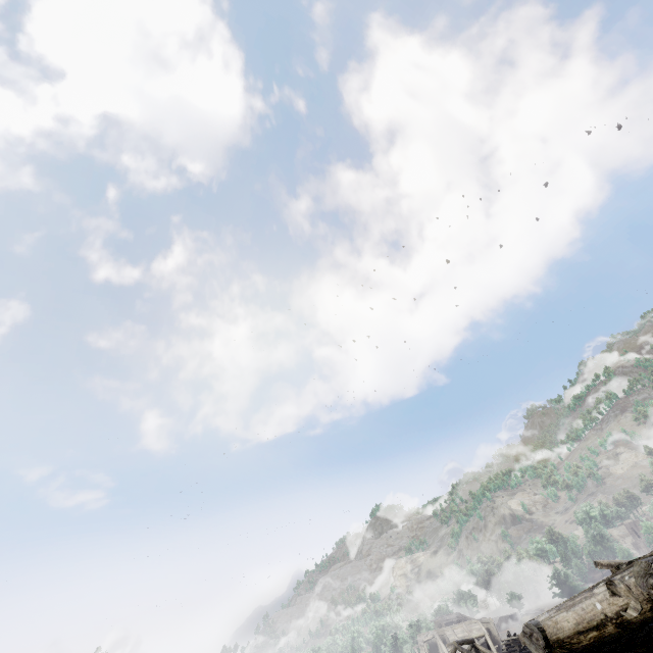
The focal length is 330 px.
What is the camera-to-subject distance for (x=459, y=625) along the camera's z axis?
51.8 metres

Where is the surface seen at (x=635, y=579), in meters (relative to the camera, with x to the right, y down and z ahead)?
(3.11, 2.55, 3.29)

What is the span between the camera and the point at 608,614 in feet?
11.8

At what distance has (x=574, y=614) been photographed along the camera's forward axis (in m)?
3.88

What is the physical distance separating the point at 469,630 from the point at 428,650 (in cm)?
720

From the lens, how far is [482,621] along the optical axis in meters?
52.1

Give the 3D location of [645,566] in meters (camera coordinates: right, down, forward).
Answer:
(3.16, 2.38, 3.23)

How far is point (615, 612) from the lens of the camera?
355cm

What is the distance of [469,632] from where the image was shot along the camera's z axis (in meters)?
49.9

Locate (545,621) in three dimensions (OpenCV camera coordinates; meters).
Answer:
(2.79, 3.76, 4.16)

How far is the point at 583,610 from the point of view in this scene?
12.5 ft

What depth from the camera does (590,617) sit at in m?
3.73

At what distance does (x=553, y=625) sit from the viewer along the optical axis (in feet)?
13.3

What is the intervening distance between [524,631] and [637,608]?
58.3 inches
